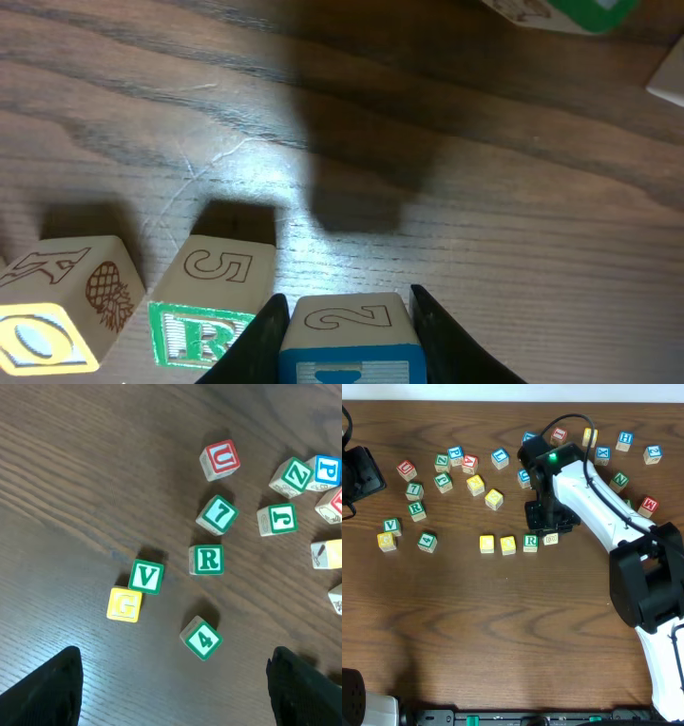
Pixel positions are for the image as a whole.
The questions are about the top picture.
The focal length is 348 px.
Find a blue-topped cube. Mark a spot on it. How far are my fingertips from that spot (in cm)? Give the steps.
Where the fingertips would meet: at (337, 317), depth ≈ 9.5 cm
Blue-topped cube: at (344, 357), depth ≈ 7.1 cm
Forward = object depth - fingertip depth = 7.1 - 9.5 = -2.4 cm
Right of the fingertips ≈ 0.1 cm
Down from the fingertips ≈ -0.1 cm
Distance = sqrt(forward^2 + right^2 + down^2) = sqrt((-2.4)^2 + 0.1^2 + (-0.1)^2) = 2.4 cm
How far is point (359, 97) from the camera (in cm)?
9.5
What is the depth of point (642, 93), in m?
0.095
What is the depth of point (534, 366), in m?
0.153
